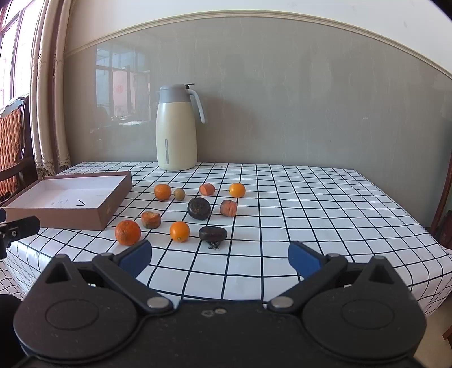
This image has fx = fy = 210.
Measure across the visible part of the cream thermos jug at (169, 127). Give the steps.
Real size ≈ 12.5 cm
Edges: (155, 127), (195, 127)
Size in the image = 195 - 155 = 40 px
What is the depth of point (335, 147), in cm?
67.0
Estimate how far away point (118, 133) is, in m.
0.77
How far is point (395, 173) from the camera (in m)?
0.66
